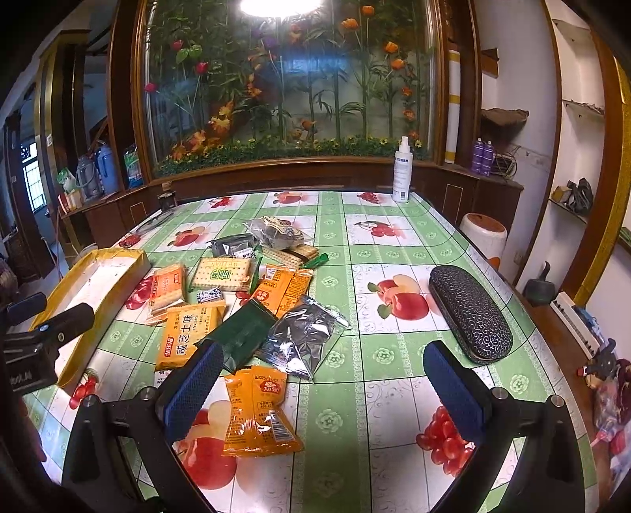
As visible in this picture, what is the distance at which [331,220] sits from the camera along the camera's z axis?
500 millimetres

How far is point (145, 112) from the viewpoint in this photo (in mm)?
947

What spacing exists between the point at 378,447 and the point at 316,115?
55.25 inches

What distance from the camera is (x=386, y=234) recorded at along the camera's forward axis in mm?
449

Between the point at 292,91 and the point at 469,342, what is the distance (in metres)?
1.37

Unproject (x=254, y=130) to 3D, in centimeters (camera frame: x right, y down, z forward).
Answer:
(-37.5, -78.7, 115.6)

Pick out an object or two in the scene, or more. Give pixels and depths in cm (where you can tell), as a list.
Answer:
- yellow cracker pack (189, 330): 23.8 cm
- dark patterned glasses case (469, 314)
- silver foil bag (302, 339): 22.5 cm
- white spray bottle (402, 171): 54.3 cm
- orange biscuit pack (168, 286): 29.7 cm
- orange packet (256, 410): 16.7 cm

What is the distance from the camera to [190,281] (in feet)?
1.11

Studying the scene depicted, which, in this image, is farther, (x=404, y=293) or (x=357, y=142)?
(x=357, y=142)

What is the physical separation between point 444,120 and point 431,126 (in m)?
0.10

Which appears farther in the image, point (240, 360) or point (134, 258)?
point (134, 258)

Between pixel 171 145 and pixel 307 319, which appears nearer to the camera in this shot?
pixel 307 319

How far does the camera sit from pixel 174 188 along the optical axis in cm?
121.5

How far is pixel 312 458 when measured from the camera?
0.15 m

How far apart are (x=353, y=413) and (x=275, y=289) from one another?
17.5cm

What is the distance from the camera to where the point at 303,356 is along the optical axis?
0.22 m

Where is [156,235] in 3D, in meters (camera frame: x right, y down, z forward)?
(-0.403, -0.089, 0.487)

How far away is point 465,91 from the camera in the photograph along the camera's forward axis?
984 mm
